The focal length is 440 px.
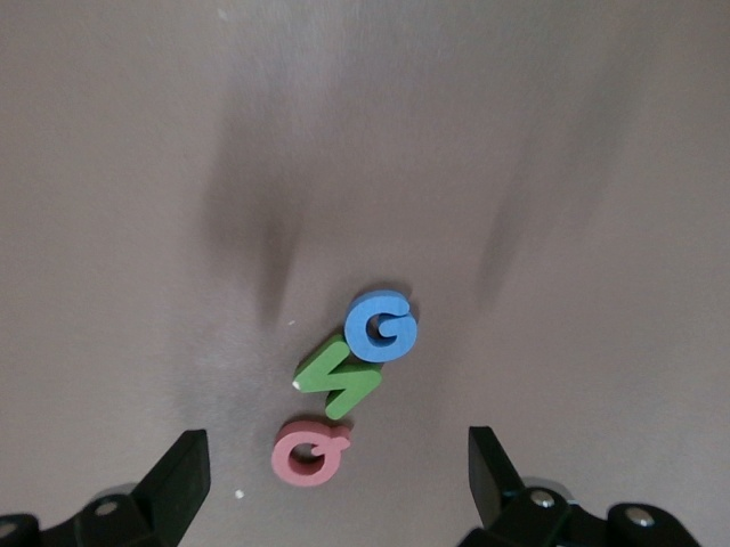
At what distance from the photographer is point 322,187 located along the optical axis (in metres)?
0.18

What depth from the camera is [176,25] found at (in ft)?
0.51

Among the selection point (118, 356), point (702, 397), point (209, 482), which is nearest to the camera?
point (209, 482)

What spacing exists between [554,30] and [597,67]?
0.02 m

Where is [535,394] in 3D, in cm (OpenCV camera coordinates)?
(8.3, 5.9, 21.7)

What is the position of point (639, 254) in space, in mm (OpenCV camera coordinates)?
(123, -9, 198)

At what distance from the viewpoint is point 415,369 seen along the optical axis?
0.21 meters

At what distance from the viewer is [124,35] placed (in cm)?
15.7

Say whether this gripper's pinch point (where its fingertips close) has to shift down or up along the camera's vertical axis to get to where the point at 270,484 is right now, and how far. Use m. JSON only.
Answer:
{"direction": "down", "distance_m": 0.046}

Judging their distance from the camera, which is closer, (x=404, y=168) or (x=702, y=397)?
(x=404, y=168)

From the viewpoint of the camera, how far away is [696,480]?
0.24 metres

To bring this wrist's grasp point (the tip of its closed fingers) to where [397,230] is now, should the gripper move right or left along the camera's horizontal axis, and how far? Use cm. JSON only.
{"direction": "right", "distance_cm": 2.3}

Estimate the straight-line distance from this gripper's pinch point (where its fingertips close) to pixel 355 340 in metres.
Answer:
0.04

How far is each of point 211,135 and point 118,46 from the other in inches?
1.69

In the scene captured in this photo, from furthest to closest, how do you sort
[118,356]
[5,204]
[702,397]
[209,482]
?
[702,397] → [118,356] → [5,204] → [209,482]

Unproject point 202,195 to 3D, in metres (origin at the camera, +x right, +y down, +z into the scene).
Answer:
(-0.066, -0.032, 0.176)

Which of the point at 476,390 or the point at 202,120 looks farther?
the point at 476,390

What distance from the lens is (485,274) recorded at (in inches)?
7.69

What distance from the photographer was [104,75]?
16.0cm

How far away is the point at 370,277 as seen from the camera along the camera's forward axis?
191 millimetres

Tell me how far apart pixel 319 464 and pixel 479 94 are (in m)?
0.18

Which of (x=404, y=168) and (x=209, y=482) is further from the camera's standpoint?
(x=404, y=168)

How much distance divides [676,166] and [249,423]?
0.733 feet

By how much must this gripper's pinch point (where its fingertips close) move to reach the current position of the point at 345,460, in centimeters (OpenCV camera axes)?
(-0.1, 3.3, 5.7)

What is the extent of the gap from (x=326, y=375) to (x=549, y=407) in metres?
0.11

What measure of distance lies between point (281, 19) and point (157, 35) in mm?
45

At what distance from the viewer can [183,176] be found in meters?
0.17
